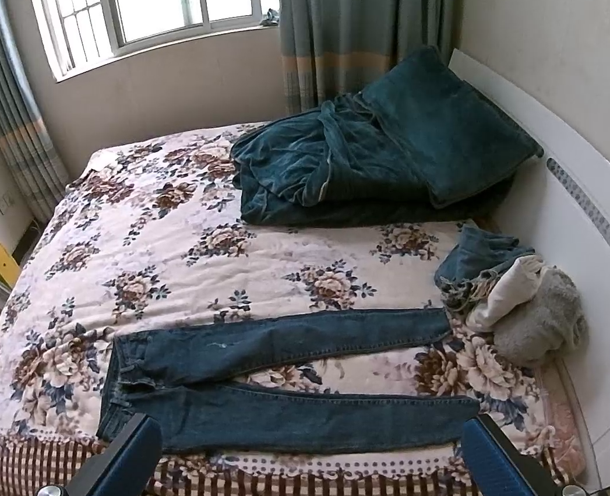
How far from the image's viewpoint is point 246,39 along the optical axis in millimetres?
1728

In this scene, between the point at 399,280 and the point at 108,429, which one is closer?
the point at 108,429

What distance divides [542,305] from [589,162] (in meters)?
0.46

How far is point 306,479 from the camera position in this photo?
63.5 cm

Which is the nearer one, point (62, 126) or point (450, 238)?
point (450, 238)

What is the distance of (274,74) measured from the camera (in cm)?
186.7

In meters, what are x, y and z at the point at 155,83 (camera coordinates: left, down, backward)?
(0.863, -1.010, -1.853)

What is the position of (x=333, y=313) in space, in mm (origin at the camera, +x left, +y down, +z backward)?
(-77, 174, -956)

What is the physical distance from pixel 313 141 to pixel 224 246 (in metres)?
0.52

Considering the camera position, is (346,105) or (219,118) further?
(219,118)

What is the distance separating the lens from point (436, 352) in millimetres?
855

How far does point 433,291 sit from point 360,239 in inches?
11.45

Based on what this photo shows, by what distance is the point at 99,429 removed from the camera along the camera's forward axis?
0.71m

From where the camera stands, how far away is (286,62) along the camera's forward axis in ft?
5.71

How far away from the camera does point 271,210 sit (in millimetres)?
1224

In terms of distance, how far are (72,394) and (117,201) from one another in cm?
89.4

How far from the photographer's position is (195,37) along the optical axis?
5.657ft

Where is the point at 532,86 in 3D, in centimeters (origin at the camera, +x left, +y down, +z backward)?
(-79.4, -62.7, -102.4)

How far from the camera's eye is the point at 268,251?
1140 mm

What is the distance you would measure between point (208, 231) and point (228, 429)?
27.66 inches

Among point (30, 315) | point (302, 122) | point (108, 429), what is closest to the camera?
point (108, 429)

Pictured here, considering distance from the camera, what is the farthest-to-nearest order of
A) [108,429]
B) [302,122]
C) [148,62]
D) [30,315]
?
[148,62], [302,122], [30,315], [108,429]

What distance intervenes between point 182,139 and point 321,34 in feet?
2.93
